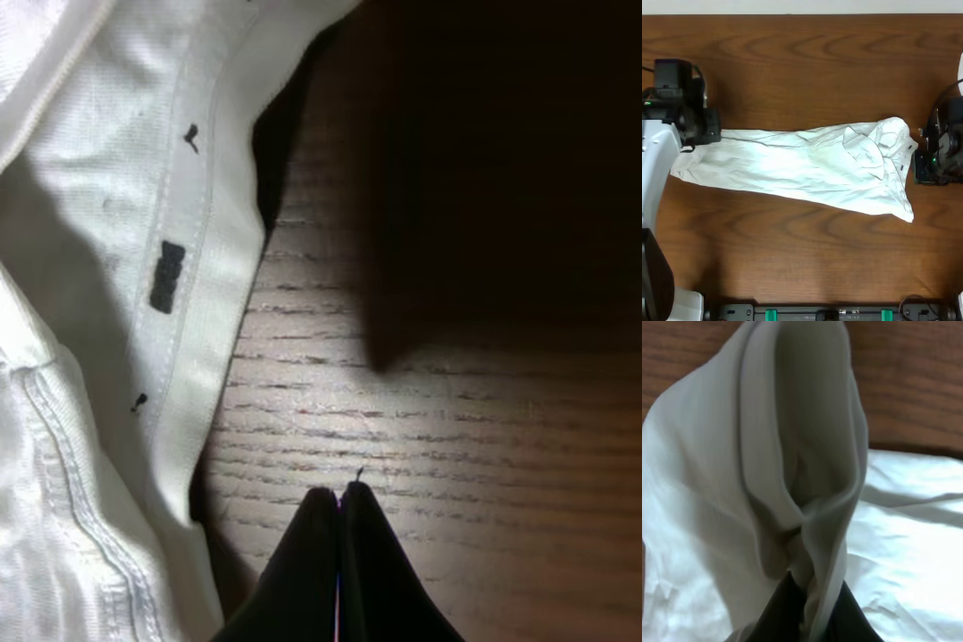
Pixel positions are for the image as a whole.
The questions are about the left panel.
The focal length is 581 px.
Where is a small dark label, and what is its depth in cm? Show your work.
Location: (168, 277)
Edge pixels: (158, 309), (174, 243)
Apparent span = √((174 - 158)² + (309 - 243)²) = 68 px
Actual span ≈ 1.3 cm
Depth = focal length · actual span / apparent span = 581 · 1.3 / 68 = 11.1 cm
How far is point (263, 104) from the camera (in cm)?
9.6
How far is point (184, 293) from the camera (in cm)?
10.8
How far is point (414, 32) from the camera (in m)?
0.090
